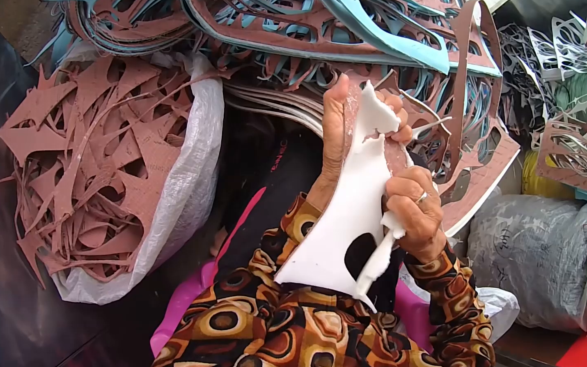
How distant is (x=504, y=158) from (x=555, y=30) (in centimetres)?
115.8

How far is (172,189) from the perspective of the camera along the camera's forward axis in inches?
12.38

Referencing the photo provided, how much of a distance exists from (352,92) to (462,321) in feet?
1.414

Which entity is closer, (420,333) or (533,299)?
(420,333)

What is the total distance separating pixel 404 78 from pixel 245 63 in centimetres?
38.3

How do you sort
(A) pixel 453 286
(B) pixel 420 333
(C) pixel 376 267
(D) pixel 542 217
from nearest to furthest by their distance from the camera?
(C) pixel 376 267 → (A) pixel 453 286 → (B) pixel 420 333 → (D) pixel 542 217

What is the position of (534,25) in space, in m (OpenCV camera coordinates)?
(1.392, -0.971, 0.746)

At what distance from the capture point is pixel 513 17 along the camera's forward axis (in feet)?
2.580

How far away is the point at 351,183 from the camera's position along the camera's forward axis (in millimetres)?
224

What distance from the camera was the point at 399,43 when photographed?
0.396 metres

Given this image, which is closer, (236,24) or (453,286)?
(453,286)

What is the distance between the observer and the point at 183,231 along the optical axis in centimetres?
41.2

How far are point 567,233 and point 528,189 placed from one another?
0.643 metres

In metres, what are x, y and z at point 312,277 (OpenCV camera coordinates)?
(0.015, 0.087, 0.222)

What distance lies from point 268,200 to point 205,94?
0.686 feet

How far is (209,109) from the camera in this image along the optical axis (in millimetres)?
359

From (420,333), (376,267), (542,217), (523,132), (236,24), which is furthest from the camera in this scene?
(523,132)

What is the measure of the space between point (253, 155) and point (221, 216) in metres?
0.224

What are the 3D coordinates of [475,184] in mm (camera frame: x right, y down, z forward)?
(456, 5, 520)

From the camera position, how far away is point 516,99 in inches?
34.46

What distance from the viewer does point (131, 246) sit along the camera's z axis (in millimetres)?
352

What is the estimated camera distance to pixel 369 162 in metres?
0.228

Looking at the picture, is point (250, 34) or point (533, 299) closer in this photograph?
point (250, 34)
